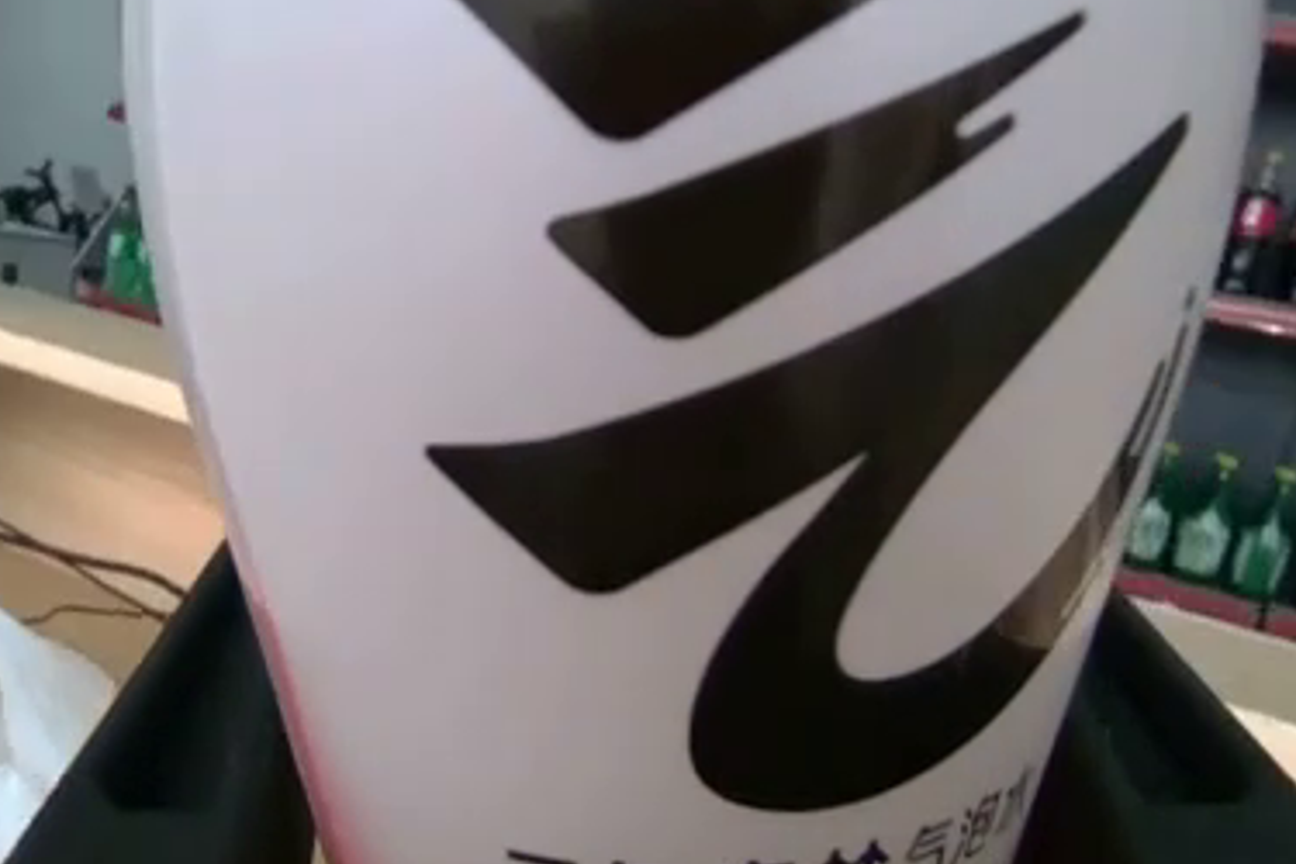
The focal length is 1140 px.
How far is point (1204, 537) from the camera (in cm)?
164.2
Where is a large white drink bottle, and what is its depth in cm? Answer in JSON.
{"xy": [682, 195], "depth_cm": 5.2}
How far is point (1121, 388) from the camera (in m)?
0.064
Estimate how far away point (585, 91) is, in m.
0.050
